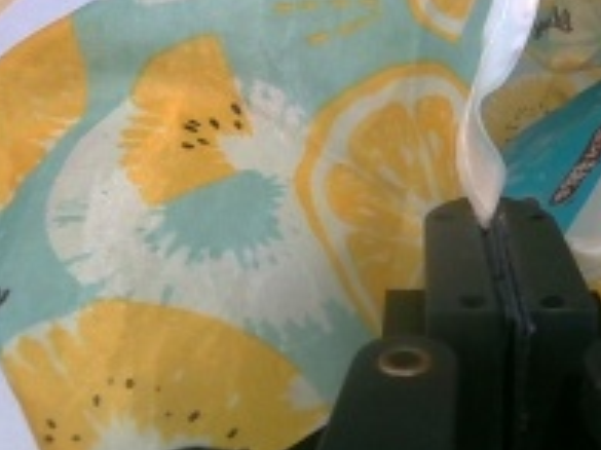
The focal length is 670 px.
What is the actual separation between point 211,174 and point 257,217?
1.2 centimetres

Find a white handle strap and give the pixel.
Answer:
[503, 75]

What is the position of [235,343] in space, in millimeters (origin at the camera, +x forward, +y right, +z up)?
(110, -10, -19)

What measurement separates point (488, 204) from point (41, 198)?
0.077 m

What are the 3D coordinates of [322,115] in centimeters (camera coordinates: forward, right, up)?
(11.8, 0.4, 1.9)

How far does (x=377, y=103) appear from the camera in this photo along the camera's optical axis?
0.115m

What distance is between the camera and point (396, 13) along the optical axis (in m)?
0.106

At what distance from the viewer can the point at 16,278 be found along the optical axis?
0.120 meters

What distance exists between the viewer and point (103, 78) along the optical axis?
0.416ft

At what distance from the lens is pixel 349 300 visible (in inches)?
4.45

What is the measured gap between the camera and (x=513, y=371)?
0.257 ft

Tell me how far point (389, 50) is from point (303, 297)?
4.3cm

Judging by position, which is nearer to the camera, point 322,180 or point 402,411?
point 402,411

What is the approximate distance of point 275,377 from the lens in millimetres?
109

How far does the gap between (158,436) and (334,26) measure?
70mm

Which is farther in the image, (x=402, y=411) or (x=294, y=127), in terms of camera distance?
(x=294, y=127)

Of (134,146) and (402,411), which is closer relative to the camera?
(402,411)

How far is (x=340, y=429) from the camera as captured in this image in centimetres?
6.1
